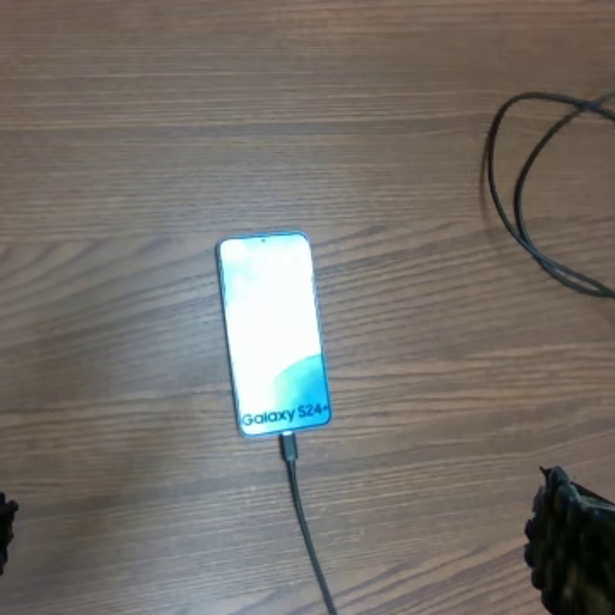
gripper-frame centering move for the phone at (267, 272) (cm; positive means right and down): -0.6, 9.8
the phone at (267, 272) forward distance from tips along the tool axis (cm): 34.3
